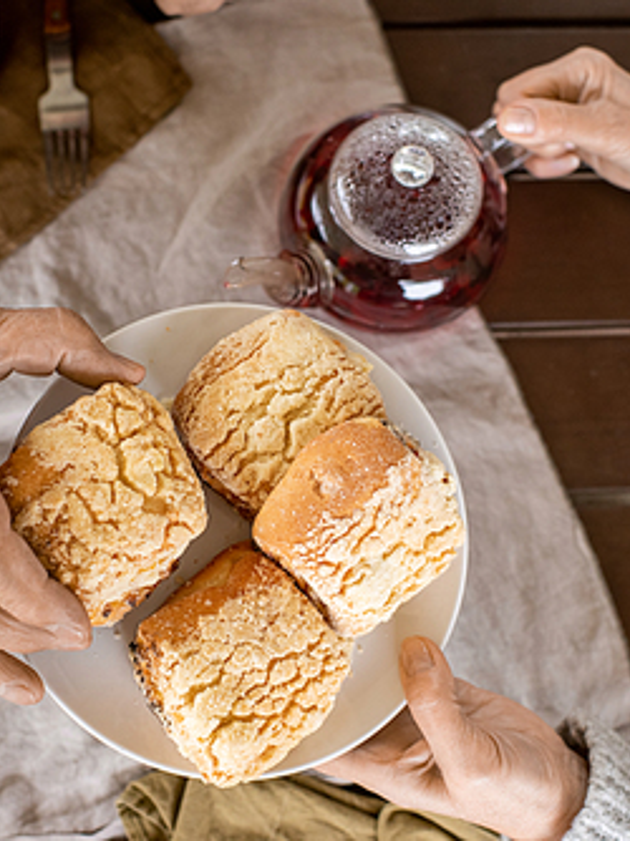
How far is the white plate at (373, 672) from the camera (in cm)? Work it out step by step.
Edge pixels: (266, 306), (266, 777)
Actual size ~ 20.4 cm
Apparent size = 777 - 306 = 471 px
Focal length ~ 1380 px
Depth = focal length * actual size / apparent size = 1380 * 20.4 / 471 = 59.8 cm
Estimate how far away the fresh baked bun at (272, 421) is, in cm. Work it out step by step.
Edge pixels: (199, 473), (358, 355)
Actual size ~ 8.0 cm
Apparent size = sqrt((358 - 199)**2 + (473 - 355)**2) = 198 px
Depth = focal length * actual size / apparent size = 1380 * 8.0 / 198 = 55.8 cm
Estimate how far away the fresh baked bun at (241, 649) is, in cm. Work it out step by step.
Edge pixels: (166, 731), (312, 603)
Actual size ~ 7.7 cm
Apparent size = sqrt((312 - 166)**2 + (731 - 603)**2) = 194 px
Depth = focal length * actual size / apparent size = 1380 * 7.7 / 194 = 54.8 cm
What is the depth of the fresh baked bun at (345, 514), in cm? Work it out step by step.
Edge pixels: (298, 581), (434, 454)
Actual size ~ 7.3 cm
Apparent size = sqrt((434 - 298)**2 + (581 - 454)**2) = 186 px
Depth = focal length * actual size / apparent size = 1380 * 7.3 / 186 = 54.2 cm
